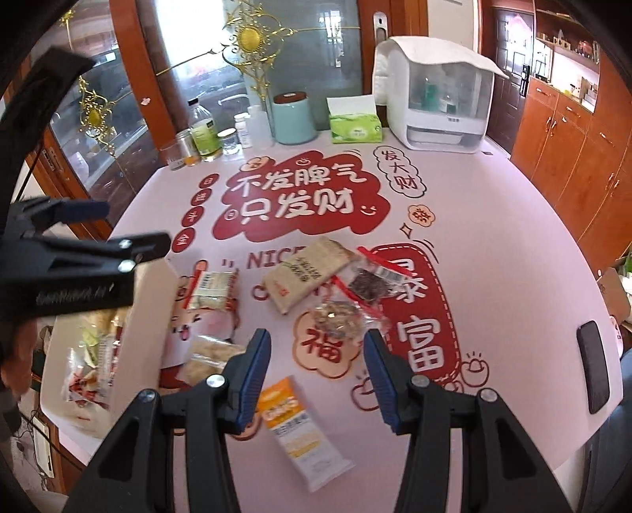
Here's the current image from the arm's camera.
distance the teal canister at (292, 118) to the point at (391, 387):
24.2 inches
camera-nearest of the white packet at (211, 290) and the pale floss packet at (209, 357):
the pale floss packet
the white box at (156, 304) range from camera:
10.8 inches
farther from viewpoint the white dispenser at (439, 98) vs the teal canister at (292, 118):
the teal canister
the point at (209, 120) camera range:
20.4 inches
greater camera distance (the orange-and-white packet at (304, 425), the pink printed table at (493, 220)):
the pink printed table
